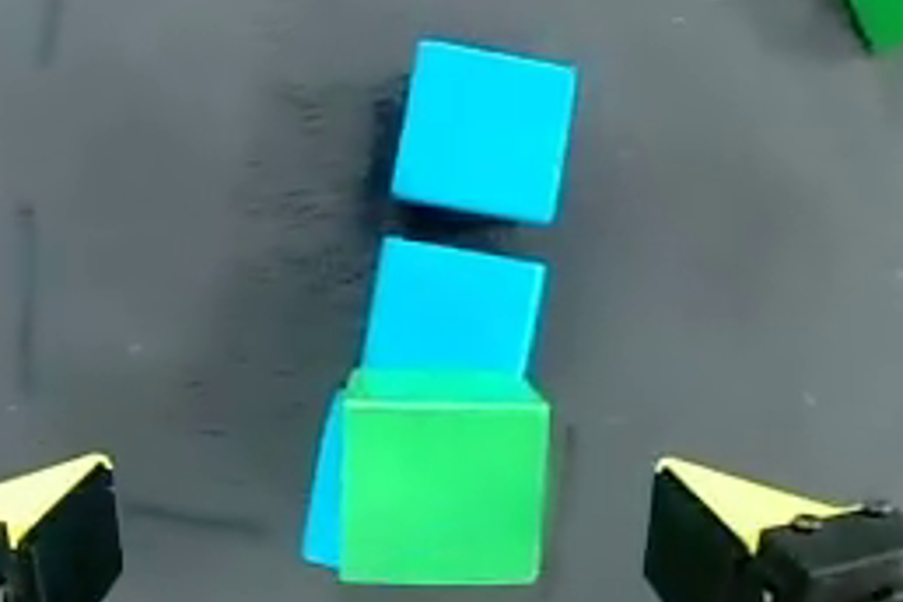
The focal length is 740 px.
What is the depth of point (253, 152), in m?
0.16
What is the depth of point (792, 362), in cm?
15.7
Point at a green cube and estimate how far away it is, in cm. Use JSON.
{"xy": [442, 449], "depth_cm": 10.2}
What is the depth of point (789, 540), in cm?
6.8
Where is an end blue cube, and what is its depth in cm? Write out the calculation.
Position in the image: (491, 113)
Endpoints: (407, 118), (565, 148)
Size in the image = √((565 - 407)² + (148 - 118)²) = 161 px
Actual size ≈ 3.0 cm
Depth = focal length × actual size / size in the image = 740 × 3.0 / 161 = 13.8 cm
